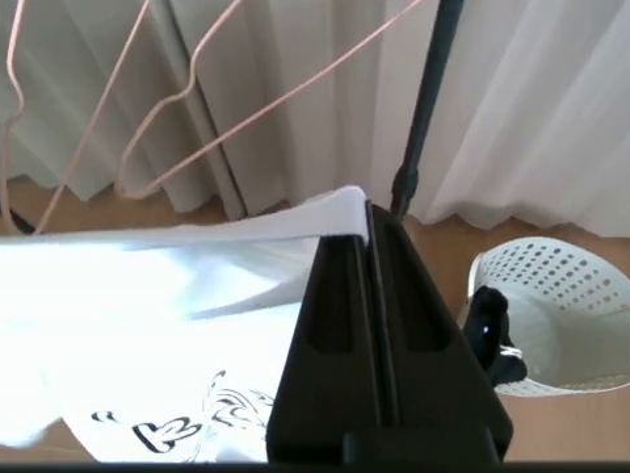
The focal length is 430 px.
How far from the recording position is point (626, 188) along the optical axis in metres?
1.162

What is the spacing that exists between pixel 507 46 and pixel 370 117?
1.080ft

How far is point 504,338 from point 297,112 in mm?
716

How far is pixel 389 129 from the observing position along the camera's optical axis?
1075 mm

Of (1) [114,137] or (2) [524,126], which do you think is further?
(1) [114,137]

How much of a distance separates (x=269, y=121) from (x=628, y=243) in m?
1.284

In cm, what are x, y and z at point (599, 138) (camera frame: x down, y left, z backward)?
(-23.7, -68.9, -99.9)

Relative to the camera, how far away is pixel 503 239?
1.453m

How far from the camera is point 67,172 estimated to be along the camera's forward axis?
1.381 m

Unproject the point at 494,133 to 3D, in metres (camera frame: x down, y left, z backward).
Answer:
(-0.260, -0.452, -1.056)

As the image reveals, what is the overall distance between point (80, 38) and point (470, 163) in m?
0.987

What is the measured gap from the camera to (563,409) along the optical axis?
1.204m

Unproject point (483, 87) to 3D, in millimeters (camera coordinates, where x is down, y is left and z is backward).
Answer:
(-313, -355, -879)

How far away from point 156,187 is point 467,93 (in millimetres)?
1000

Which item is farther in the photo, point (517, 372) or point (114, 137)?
point (114, 137)

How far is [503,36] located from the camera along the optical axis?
0.771 metres

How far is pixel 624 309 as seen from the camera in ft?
3.318

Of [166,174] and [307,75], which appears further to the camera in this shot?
[166,174]

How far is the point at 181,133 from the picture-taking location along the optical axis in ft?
3.915

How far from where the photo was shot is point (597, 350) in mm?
1076

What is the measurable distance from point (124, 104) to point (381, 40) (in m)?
0.638
